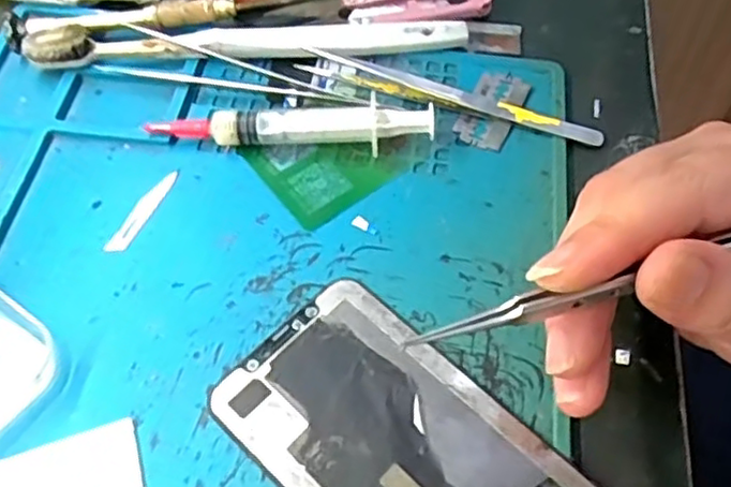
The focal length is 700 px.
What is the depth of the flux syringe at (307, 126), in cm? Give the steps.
Edge pixels: (145, 130), (434, 130)
Real size ~ 11.7 cm
Size in the image = 434 - 145 = 289 px
Distance = focal length * real size / size in the image = 700 * 11.7 / 289 = 28.3 cm
